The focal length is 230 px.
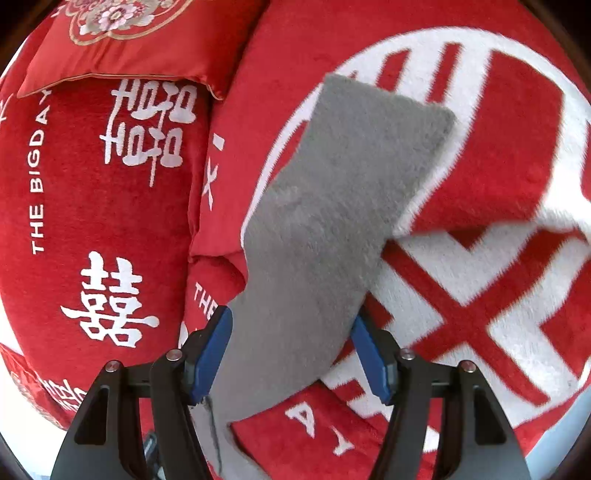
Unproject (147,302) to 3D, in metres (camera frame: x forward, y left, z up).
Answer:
(0.355, 0.262, -0.095)

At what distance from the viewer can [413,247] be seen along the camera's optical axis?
0.335 feet

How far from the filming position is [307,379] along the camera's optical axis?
16.3 cm

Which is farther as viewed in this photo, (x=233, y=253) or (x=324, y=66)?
(x=233, y=253)

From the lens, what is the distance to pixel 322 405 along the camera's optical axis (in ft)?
0.49

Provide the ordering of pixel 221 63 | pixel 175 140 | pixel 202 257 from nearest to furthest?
pixel 221 63, pixel 175 140, pixel 202 257

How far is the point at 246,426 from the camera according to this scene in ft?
0.73

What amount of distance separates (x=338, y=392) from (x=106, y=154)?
16.00 inches

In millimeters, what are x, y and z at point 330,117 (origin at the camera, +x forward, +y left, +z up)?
(120, -25, 82)

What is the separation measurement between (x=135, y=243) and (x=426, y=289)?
0.40m

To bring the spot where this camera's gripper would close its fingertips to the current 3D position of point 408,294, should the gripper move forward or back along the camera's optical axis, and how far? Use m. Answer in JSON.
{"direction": "back", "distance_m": 0.023}

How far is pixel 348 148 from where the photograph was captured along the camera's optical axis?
0.12 m

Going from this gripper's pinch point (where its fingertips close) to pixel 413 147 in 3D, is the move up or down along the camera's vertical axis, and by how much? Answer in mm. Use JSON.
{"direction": "up", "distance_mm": 84}

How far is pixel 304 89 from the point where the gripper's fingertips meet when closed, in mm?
160

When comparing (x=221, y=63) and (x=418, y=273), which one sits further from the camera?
(x=221, y=63)

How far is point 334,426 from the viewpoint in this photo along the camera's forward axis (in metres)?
0.14

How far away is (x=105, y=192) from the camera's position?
25.8 centimetres

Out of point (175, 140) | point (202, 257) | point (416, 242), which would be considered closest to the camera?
point (416, 242)

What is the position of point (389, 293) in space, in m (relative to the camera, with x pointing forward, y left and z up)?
(0.115, -0.054, -0.023)

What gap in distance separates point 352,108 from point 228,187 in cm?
17.1

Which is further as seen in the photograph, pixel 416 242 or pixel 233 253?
pixel 233 253

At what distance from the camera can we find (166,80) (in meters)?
0.21

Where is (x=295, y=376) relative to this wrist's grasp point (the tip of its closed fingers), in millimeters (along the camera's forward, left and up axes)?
(42, -4, -68)

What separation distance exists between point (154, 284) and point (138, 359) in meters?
0.19

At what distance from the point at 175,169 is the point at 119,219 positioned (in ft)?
0.41

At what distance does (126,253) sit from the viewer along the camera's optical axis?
1.038 feet

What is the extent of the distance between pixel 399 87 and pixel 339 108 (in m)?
0.04
